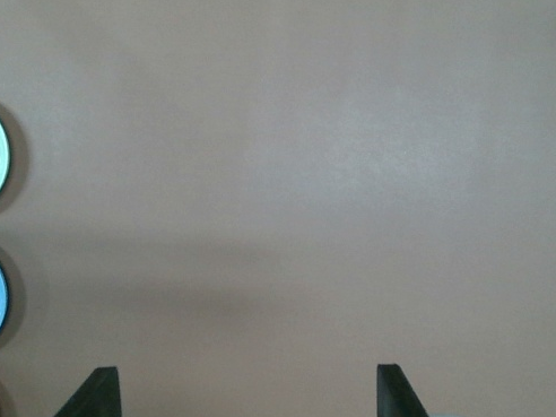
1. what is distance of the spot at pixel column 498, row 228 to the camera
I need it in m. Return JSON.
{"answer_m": 0.621}
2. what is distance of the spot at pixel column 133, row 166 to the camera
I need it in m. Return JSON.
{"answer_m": 0.654}
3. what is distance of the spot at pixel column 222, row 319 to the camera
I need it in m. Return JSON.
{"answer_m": 0.656}
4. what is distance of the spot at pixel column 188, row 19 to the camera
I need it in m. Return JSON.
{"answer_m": 0.637}
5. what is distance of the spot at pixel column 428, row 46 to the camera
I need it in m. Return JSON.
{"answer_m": 0.615}
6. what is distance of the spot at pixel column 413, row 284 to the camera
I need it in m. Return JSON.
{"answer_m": 0.633}
